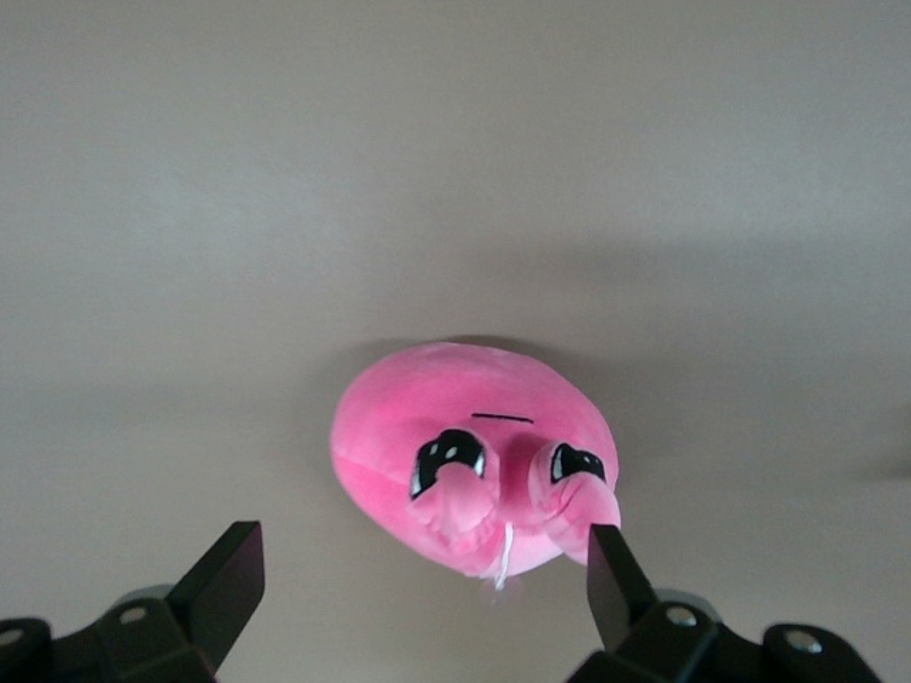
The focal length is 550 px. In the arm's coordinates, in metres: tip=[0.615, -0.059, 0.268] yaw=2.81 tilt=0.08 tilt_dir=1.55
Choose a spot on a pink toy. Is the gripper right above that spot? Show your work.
Pink toy: pixel (470, 448)
Where the gripper would land: (434, 433)
Error right in the image ≈ 0.018 m
Error up in the image ≈ -0.002 m
Image right, in the arm's axes = (cos(yaw), sin(yaw)) = (cos(2.81), sin(2.81)) = (-0.946, 0.326)
Image up, in the arm's axes = (-sin(yaw), cos(yaw)) = (-0.326, -0.946)
Move = error right · image right + error up · image up = 0.018 · (-0.946, 0.326) + (-0.002) · (-0.326, -0.946) = (-0.016, 0.008) m
New position = tip + move = (0.615, -0.059) + (-0.016, 0.008) = (0.599, -0.051) m
Length of the move = √((-0.016)² + 0.008²) = 0.018 m
Lined up (within 0.02 m)? 0.018 < 0.02, so yes
